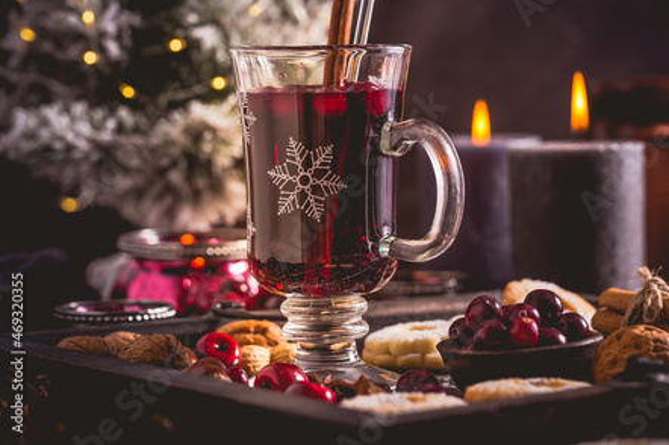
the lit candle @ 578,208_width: 7 cm
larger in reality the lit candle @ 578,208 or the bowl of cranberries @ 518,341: The lit candle
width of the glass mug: 10 cm
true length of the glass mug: 15 cm
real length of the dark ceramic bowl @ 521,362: 6 cm
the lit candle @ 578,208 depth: 90 cm
